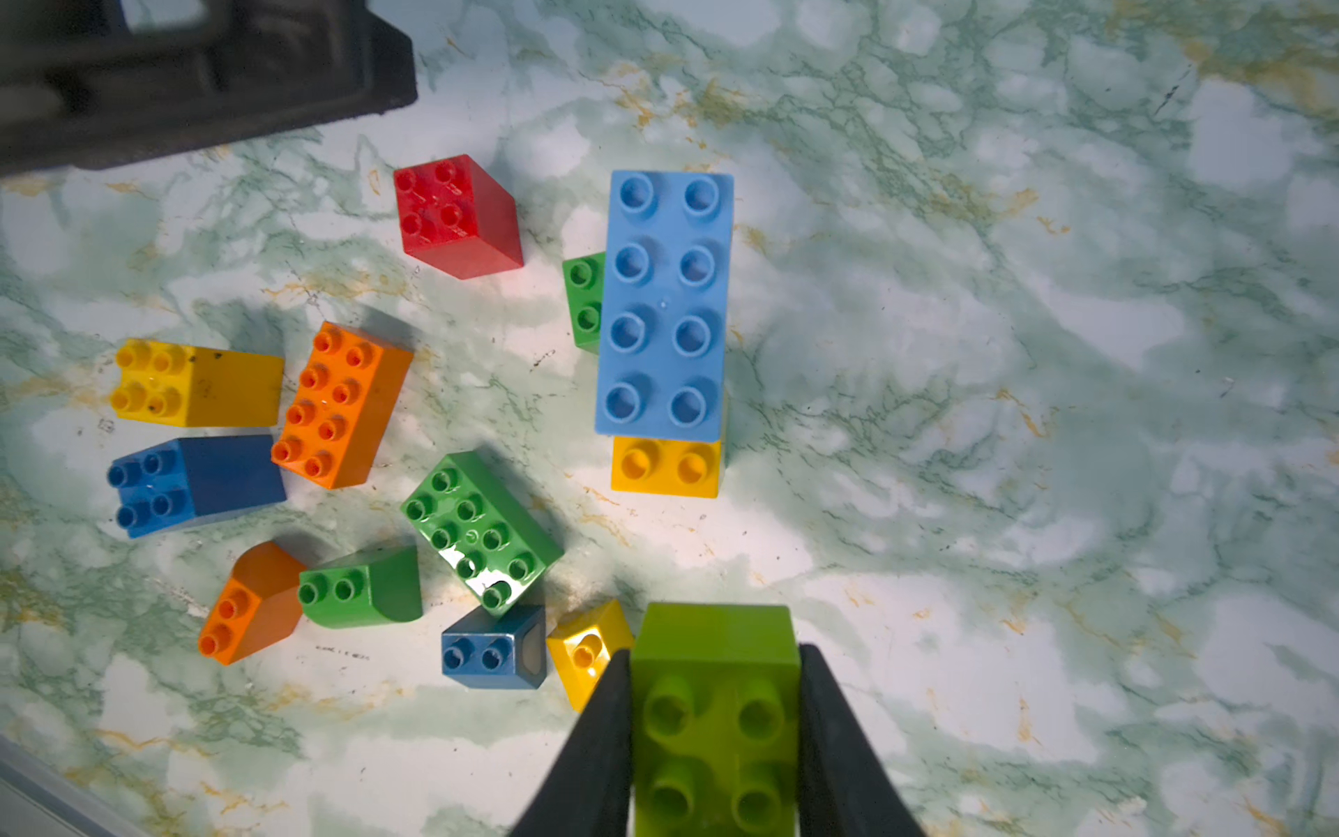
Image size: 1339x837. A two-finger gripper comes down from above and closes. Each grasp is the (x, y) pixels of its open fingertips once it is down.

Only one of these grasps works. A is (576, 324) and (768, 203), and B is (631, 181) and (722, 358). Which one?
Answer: A

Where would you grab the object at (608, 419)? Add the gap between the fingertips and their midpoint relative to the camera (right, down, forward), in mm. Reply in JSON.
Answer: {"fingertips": [[587, 324], [764, 326]], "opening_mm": 54, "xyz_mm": [-6, -24, 143]}

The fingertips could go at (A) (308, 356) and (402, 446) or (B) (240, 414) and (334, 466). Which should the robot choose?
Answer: A

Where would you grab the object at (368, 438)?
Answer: [[347, 504], [387, 319]]

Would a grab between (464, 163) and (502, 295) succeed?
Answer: Yes

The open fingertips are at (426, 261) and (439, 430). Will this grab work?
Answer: No

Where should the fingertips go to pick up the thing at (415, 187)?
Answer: [[418, 270], [530, 189]]

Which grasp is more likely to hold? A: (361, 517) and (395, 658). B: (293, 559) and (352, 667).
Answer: A

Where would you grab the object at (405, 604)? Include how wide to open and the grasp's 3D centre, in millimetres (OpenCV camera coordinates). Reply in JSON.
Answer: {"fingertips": [[370, 502], [383, 668]], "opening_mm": 71, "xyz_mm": [-147, 75, 214]}

